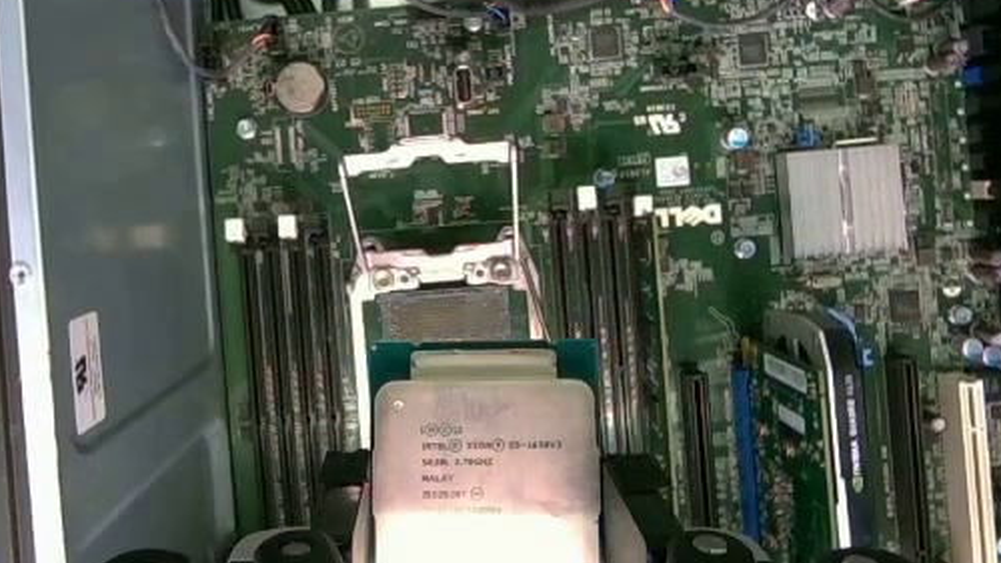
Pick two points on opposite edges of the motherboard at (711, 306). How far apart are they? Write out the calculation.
Physical size ≈ 31.0 cm
Edge pixels: (223, 335), (998, 290)
Size in the image = √((998 − 223)² + (335 − 290)²) = 776 px
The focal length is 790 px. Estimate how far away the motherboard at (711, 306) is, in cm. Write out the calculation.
Distance = focal length × physical size / size in the image = 790 × 31.0 / 776 = 31.6 cm
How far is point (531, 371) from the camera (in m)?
0.158
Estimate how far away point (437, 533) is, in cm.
14.4
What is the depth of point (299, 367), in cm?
31.8
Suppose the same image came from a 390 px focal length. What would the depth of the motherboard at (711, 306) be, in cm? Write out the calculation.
Distance = focal length × physical size / size in the image = 390 × 31.0 / 776 = 15.6 cm
